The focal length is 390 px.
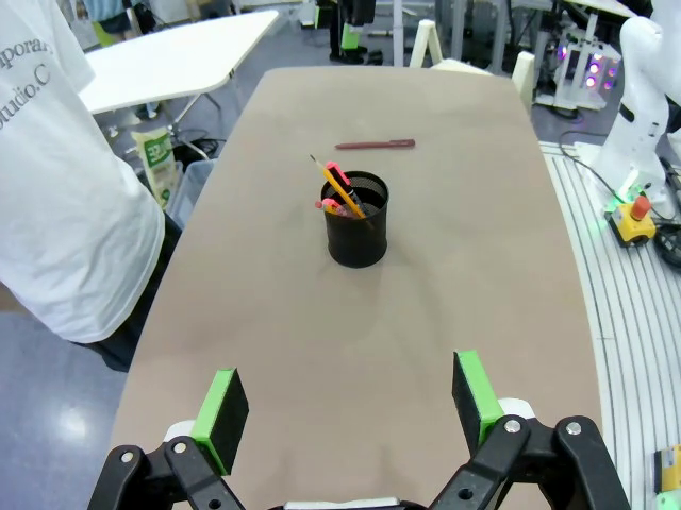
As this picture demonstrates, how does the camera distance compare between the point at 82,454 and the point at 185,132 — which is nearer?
the point at 82,454

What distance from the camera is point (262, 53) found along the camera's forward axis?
120.76 inches

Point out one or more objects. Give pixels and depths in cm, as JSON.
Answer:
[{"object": "holder", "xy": [356, 218], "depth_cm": 44.0}]

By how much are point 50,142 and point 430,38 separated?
1.235 meters

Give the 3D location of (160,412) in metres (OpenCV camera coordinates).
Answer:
(-0.224, 0.186, 0.416)

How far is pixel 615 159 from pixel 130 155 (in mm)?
2684

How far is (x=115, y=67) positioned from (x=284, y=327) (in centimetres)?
122.4

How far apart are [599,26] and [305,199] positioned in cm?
309.0

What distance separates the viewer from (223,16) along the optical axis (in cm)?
349.4

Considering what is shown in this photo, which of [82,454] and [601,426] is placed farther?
[82,454]

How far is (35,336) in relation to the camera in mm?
1558

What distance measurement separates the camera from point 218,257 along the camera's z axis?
0.546 m

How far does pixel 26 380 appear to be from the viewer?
4.649ft

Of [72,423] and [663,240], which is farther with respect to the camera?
[72,423]

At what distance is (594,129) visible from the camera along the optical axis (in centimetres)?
216.4

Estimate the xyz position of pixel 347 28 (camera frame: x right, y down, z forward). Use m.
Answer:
(0.008, -0.316, 0.456)

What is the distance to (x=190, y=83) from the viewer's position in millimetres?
890

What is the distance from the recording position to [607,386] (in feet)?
1.676
